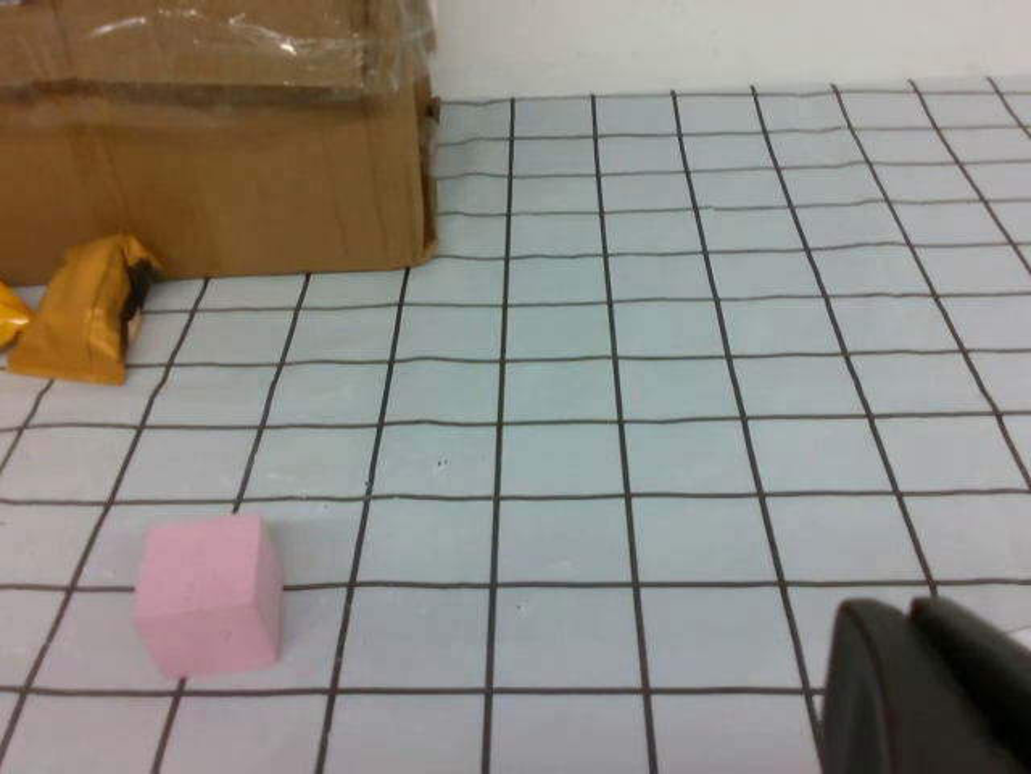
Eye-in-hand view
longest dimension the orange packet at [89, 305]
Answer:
6.5cm.
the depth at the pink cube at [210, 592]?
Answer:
31.2cm.
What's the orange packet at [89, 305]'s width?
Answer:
4.2cm.
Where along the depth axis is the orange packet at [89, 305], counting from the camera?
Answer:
41.8cm.
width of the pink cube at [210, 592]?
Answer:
5.2cm.
